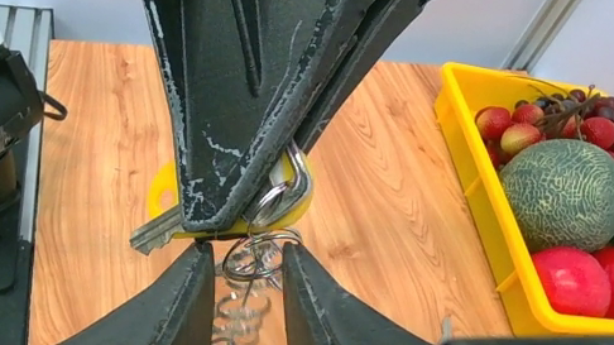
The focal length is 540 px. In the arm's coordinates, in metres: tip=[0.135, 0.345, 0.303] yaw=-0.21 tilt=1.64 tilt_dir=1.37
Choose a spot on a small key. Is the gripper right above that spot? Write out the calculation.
Small key: at (154, 234)
Spot straight below the gripper: (233, 258)
Gap right in the picture ≈ -0.023 m
Gap up in the picture ≈ 0.000 m
Picture right, in the arm's axes = (cos(yaw), sin(yaw)) = (cos(-0.21), sin(-0.21)) = (0.978, -0.208)
Picture up, in the arm's axes = (-sin(yaw), cos(yaw)) = (0.208, 0.978)
Move = gap right · picture right + gap up · picture up = -0.023 · (0.978, -0.208) + 0.000 · (0.208, 0.978) = (-0.022, 0.005) m
Target = tip + move = (0.135, 0.345) + (-0.022, 0.005) = (0.113, 0.350) m
Length of the move = √((-0.022)² + 0.005²) = 0.023 m
Lined up (within 0.02 m)? 0.023 ≥ 0.02, so no
